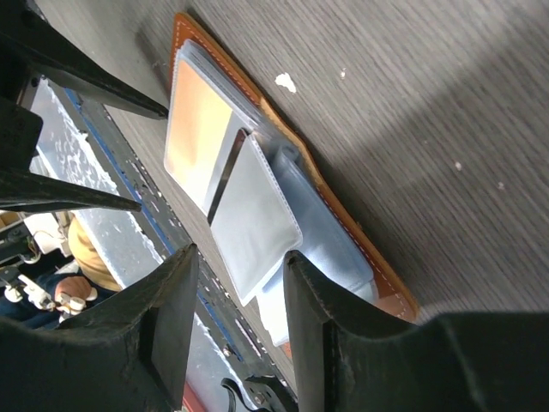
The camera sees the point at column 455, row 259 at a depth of 12.4 centimetres.
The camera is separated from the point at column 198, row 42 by 16.1 centimetres.
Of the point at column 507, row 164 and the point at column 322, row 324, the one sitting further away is the point at column 507, row 164.
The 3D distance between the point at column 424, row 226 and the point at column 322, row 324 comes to 6.7 centimetres.
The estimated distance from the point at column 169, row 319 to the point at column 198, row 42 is 12.3 centimetres.
